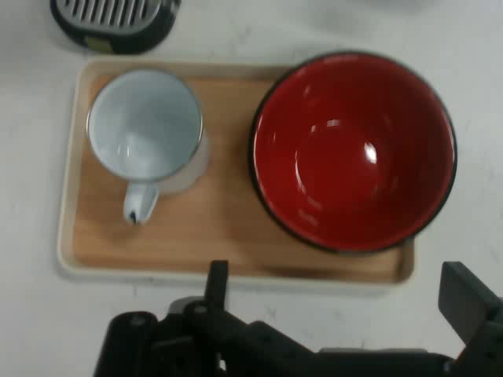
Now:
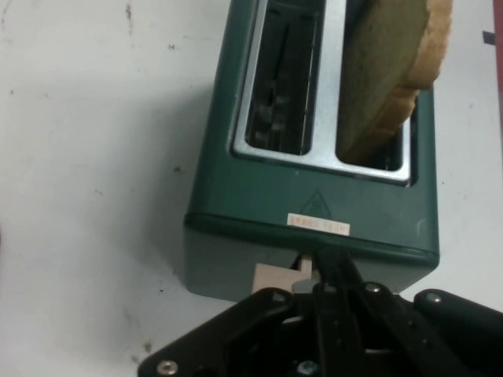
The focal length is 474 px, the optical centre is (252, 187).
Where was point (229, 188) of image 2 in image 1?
out of view
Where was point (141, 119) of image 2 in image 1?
out of view
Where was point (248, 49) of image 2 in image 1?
out of view
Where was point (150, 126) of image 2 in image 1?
out of view
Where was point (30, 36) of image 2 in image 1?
out of view
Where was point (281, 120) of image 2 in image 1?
out of view
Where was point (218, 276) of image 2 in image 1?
out of view
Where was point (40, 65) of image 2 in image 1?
out of view
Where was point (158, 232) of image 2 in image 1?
out of view
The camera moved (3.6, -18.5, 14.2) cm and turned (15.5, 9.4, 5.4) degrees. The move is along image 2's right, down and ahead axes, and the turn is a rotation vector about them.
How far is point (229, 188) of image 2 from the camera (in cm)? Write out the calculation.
In image 1: out of view, so can't triangulate
Depth by eye ≈ 23.1 cm
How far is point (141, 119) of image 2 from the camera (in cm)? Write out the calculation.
In image 1: out of view, so can't triangulate
Depth by eye ≈ 42.6 cm
